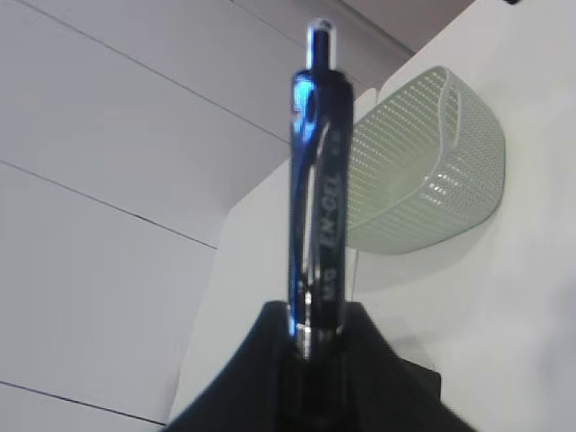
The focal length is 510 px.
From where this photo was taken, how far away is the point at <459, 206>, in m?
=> 0.455
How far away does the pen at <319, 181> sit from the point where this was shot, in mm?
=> 88
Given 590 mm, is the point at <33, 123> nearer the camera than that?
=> Nope.
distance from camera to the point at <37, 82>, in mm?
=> 1103
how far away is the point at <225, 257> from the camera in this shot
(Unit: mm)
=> 1114
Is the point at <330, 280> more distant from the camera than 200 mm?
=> Nope.
